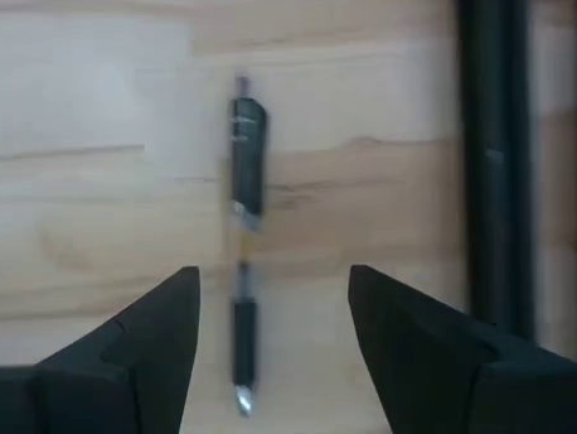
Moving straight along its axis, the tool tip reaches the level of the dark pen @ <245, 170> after 2.9 in.
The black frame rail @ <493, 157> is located 4.7 in from the end effector's fingertips.
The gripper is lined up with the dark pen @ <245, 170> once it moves 0.3 in to the left and 0.4 in up.
